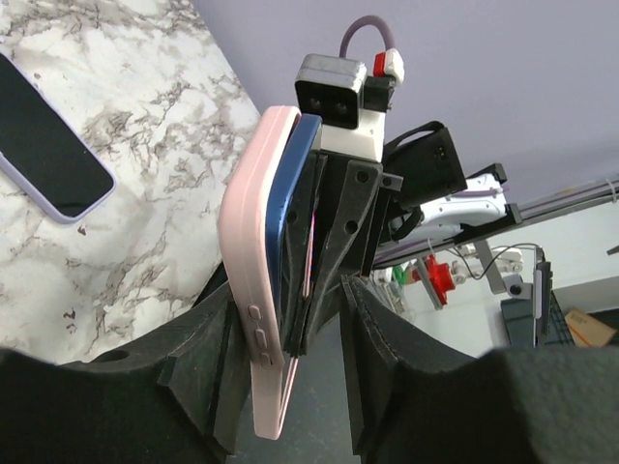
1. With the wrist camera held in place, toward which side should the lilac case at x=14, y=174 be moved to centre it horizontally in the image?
right
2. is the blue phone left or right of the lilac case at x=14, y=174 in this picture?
right
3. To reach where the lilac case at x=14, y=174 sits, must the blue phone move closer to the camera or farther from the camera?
farther
